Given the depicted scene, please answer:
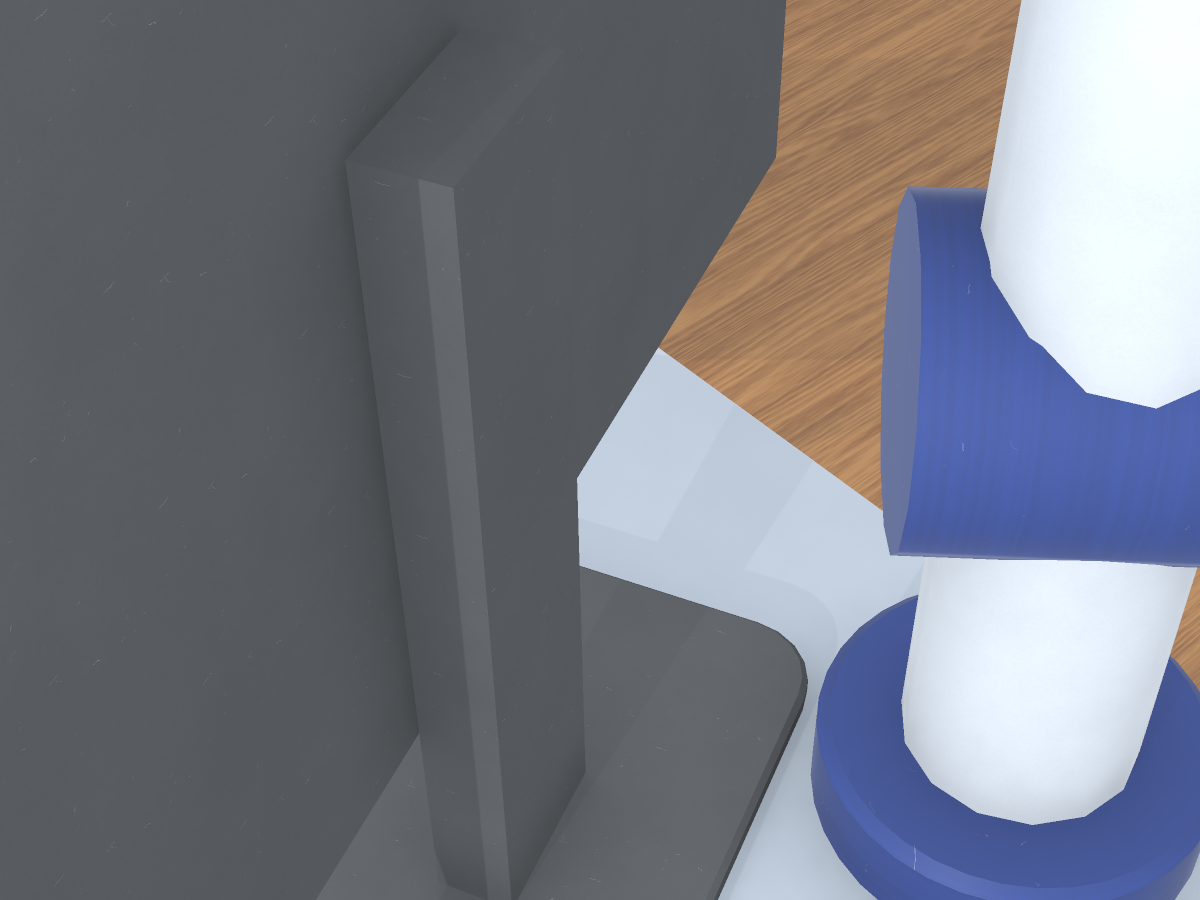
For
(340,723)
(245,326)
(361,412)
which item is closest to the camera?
(245,326)

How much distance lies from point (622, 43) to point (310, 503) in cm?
18.0

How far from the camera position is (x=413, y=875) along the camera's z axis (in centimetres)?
58.1

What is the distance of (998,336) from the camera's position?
0.44 m

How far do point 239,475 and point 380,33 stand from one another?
0.10 metres

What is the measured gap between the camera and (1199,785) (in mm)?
572

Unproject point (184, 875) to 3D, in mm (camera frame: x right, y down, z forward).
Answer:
(-92, 94, 416)

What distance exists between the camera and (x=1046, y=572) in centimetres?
48.8

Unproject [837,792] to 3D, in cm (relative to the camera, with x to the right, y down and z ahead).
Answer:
(7.2, 10.4, 57.6)

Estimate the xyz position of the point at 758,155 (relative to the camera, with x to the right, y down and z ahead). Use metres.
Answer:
(0.059, -0.109, 0.699)

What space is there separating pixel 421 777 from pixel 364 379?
0.21m

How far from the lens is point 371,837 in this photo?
1.940 feet

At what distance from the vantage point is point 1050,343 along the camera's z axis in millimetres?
438

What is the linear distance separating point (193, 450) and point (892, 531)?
0.652ft

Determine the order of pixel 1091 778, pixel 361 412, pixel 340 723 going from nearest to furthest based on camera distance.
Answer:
pixel 361 412 → pixel 340 723 → pixel 1091 778

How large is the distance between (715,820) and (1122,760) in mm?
126

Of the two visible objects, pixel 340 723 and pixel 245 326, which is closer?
pixel 245 326

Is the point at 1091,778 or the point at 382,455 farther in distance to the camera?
the point at 1091,778

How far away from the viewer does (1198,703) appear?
594 millimetres

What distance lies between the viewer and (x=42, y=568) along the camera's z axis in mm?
330

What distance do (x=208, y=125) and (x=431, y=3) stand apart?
0.286 feet

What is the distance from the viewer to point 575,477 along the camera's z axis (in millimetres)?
512
